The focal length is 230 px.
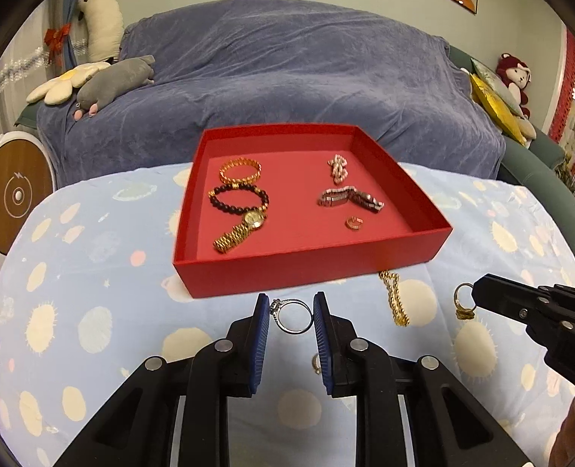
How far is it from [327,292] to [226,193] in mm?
171

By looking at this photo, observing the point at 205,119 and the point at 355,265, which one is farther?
the point at 205,119

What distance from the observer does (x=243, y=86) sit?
0.70 metres

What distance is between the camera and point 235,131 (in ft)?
1.04

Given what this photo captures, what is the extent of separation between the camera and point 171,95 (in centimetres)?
65.9

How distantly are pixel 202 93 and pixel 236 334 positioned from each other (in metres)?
0.84

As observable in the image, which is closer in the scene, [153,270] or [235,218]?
[153,270]

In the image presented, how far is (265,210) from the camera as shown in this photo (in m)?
0.26

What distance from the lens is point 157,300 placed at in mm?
177

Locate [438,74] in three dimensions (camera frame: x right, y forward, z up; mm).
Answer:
(874, 917, 951)

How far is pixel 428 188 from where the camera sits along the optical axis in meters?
0.31

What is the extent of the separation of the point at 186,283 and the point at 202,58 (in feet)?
3.91

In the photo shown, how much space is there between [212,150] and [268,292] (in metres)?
0.24

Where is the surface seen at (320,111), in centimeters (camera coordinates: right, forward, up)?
(10.6, 69.9, 40.6)

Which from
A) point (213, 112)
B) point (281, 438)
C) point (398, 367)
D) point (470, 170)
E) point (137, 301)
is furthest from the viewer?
point (470, 170)

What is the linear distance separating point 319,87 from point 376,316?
802 millimetres

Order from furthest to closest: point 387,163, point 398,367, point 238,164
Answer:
point 238,164
point 387,163
point 398,367

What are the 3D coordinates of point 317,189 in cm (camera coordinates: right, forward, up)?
(3.8, 29.3, 5.6)

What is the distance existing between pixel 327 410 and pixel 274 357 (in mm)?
56

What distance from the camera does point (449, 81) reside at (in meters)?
0.92

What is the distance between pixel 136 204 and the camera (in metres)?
0.26

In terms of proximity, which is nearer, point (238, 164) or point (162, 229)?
point (162, 229)

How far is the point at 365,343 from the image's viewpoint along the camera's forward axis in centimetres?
7.6
